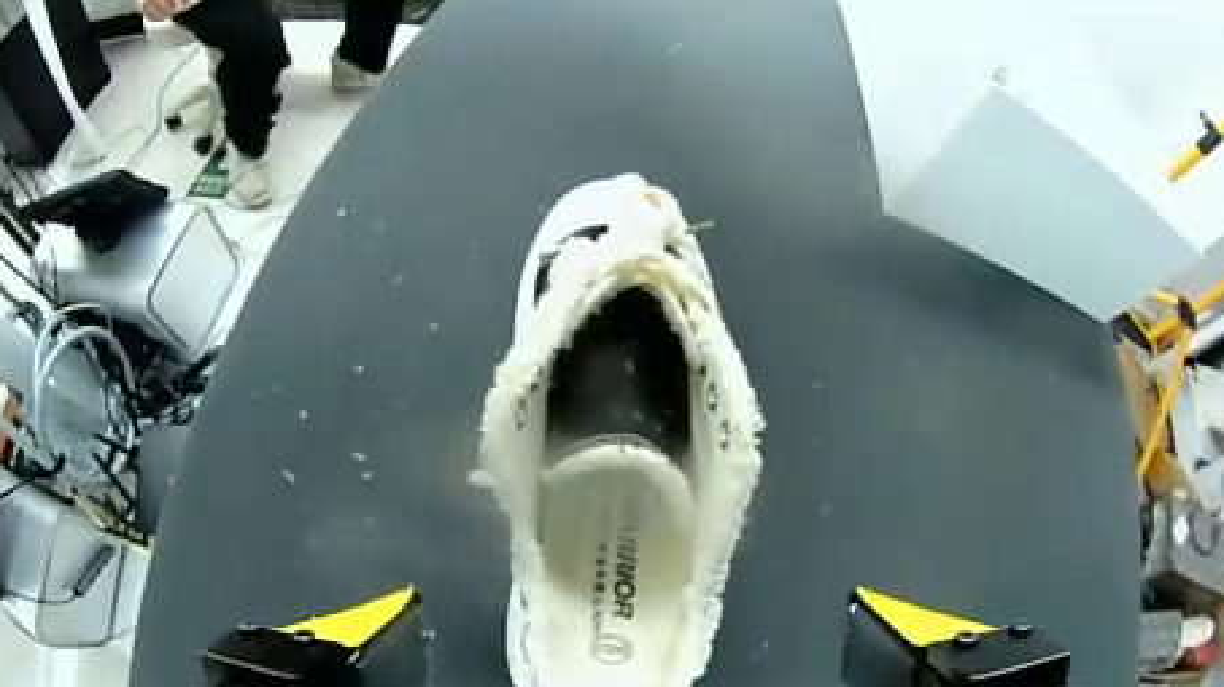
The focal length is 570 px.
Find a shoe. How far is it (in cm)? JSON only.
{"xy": [618, 456], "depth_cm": 19.1}
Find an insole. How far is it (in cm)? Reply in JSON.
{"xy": [618, 550], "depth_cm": 22.6}
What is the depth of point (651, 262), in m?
0.21
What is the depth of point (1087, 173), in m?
0.29
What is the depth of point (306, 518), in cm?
22.5
